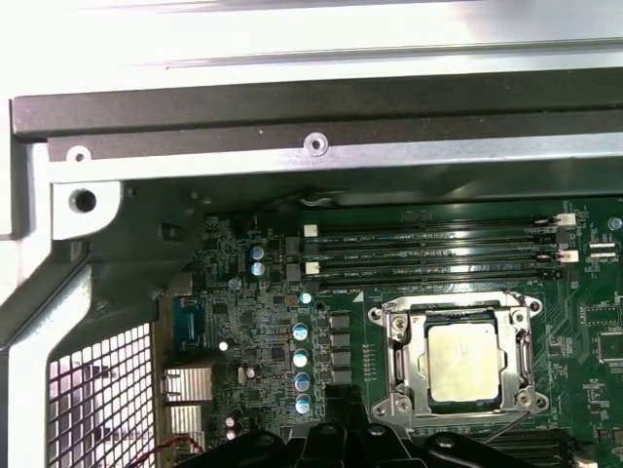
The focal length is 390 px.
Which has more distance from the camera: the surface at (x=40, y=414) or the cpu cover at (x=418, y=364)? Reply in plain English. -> Of the cpu cover at (x=418, y=364) and the surface at (x=40, y=414), the camera is farther from the cpu cover at (x=418, y=364).
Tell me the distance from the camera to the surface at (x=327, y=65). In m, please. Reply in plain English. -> From the viewpoint of this photo, the surface at (x=327, y=65) is 0.256 m away.
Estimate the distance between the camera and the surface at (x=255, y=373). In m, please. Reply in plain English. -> In this image, the depth of the surface at (x=255, y=373) is roughly 0.222 m.
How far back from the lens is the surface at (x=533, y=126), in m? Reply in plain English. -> The z-distance from the camera to the surface at (x=533, y=126) is 0.080 m.
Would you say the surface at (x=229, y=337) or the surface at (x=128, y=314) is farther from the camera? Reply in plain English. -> When the surface at (x=229, y=337) and the surface at (x=128, y=314) are compared by camera distance, the farther is the surface at (x=229, y=337).
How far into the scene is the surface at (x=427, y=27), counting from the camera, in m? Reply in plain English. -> The depth of the surface at (x=427, y=27) is 0.256 m.
